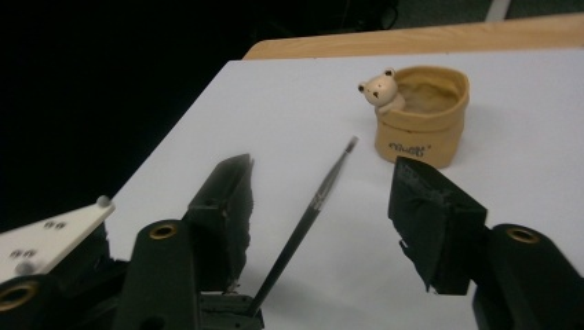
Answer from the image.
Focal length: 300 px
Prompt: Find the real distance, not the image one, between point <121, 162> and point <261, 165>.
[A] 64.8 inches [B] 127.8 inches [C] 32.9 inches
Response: C

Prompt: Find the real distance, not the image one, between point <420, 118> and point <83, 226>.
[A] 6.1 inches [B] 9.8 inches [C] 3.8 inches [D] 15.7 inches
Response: B

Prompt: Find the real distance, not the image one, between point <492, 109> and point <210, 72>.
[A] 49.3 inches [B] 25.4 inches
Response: A

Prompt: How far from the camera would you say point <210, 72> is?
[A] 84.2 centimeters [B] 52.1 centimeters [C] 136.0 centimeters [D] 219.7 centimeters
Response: C

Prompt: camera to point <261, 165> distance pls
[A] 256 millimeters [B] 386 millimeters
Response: B

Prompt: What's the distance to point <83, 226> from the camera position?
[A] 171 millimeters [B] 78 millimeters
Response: A

